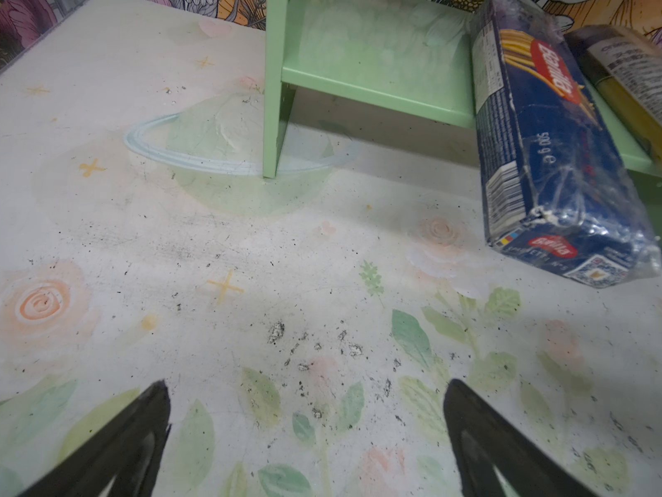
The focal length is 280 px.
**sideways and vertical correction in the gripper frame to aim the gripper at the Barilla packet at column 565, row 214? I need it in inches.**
Right 4.8 inches, up 1.5 inches.

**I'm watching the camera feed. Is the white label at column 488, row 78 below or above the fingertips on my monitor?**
Above.

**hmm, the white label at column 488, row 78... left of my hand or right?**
Right.

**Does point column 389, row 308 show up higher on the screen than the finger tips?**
Yes.

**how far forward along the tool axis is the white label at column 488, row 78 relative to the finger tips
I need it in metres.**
0.180 metres.

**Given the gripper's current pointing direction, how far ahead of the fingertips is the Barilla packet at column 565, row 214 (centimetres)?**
6.2 centimetres.

